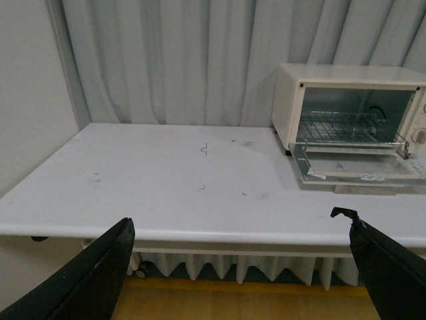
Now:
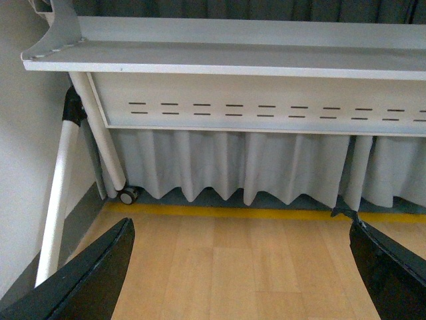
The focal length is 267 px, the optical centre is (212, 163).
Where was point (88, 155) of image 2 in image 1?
hidden
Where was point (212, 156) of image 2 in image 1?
hidden
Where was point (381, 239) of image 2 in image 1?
on the gripper
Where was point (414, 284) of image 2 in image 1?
on the gripper
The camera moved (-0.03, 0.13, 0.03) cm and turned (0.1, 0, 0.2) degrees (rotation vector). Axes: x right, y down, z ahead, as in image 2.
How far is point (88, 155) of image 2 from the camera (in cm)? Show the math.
In image 1: hidden, so can't triangulate
Depth ≈ 88.1 cm
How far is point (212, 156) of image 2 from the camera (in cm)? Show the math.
In image 1: hidden, so can't triangulate
Depth ≈ 89.1 cm
